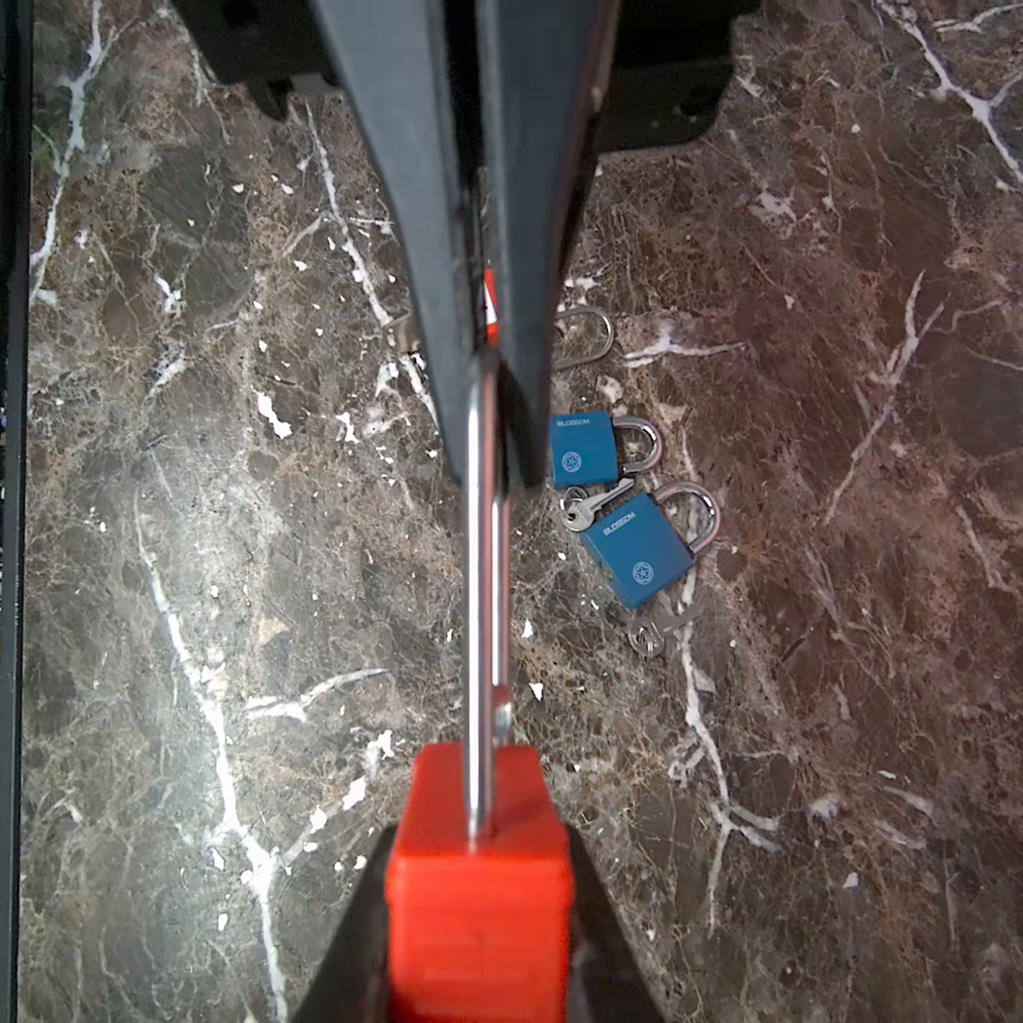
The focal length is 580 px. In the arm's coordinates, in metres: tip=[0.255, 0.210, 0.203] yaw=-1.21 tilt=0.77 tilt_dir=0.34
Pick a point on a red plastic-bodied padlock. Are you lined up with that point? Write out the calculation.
Red plastic-bodied padlock: pixel (479, 886)
Going straight down, the gripper lands at: (465, 856)
Error right in the picture ~ 0.002 m
Error up in the picture ~ 0.002 m
Picture right, in the arm's axes = (cos(yaw), sin(yaw)) = (cos(-1.21), sin(-1.21)) = (0.353, -0.936)
Picture up, in the arm's axes = (-sin(yaw), cos(yaw)) = (0.936, 0.353)
Move = error right * picture right + error up * picture up = 0.002 * (0.353, -0.936) + 0.002 * (0.936, 0.353) = (0.003, -0.001) m
New position = tip + move = (0.255, 0.210) + (0.003, -0.001) = (0.258, 0.209) m
Distance to move = sqrt(0.003**2 + (-0.001)**2) = 0.003 m
Lined up (within 0.02 m)? 0.003 < 0.02, so yes
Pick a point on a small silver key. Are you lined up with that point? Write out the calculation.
Small silver key: pixel (591, 507)
Going straight down, the gripper lands at: (465, 856)
Error right in the picture ~ 0.072 m
Error up in the picture ~ 0.121 m
Picture right, in the arm's axes = (cos(yaw), sin(yaw)) = (cos(-1.21), sin(-1.21)) = (0.353, -0.936)
Picture up, in the arm's axes = (-sin(yaw), cos(yaw)) = (0.936, 0.353)
Move = error right * picture right + error up * picture up = 0.072 * (0.353, -0.936) + 0.121 * (0.936, 0.353) = (0.139, -0.025) m
New position = tip + move = (0.255, 0.210) + (0.139, -0.025) = (0.394, 0.185) m
Distance to move = sqrt(0.139**2 + (-0.025)**2) = 0.141 m
Lined up (within 0.02 m)? 0.141 >= 0.02, so no
